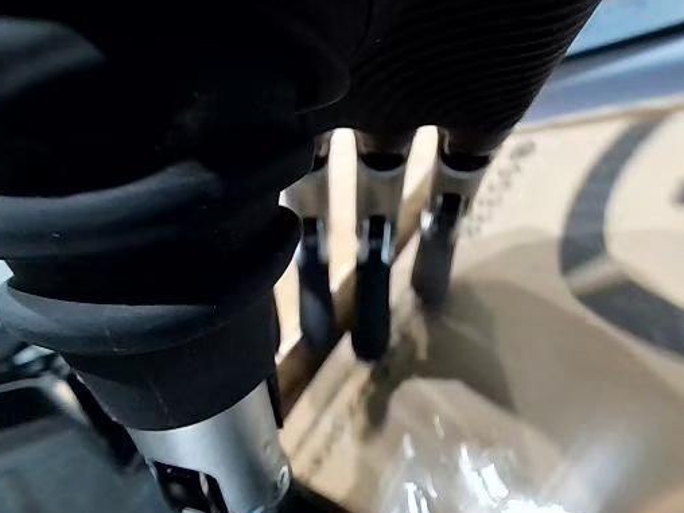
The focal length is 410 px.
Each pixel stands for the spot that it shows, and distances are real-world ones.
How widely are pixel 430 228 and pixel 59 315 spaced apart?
0.404 ft

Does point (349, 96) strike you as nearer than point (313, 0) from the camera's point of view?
No

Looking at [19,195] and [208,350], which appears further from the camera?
[208,350]

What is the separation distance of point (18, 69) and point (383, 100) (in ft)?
0.21

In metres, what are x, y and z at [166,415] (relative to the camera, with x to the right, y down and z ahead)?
(-0.033, 0.030, 0.073)

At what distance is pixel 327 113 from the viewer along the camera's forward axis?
9.1 centimetres

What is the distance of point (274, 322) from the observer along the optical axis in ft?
0.28

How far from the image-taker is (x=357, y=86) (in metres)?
0.08

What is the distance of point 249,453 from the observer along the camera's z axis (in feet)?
0.27

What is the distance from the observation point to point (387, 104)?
0.09 meters

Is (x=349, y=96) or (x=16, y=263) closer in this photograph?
(x=16, y=263)

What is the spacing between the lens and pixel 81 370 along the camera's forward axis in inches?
2.61

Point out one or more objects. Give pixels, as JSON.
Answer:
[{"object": "taped box", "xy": [568, 356]}]

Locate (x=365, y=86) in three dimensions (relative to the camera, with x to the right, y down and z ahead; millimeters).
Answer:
(4, -33, 85)

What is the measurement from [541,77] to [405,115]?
0.087 ft

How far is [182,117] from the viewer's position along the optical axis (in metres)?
0.05

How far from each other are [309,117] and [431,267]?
4.24 inches

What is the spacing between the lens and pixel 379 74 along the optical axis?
0.08 meters
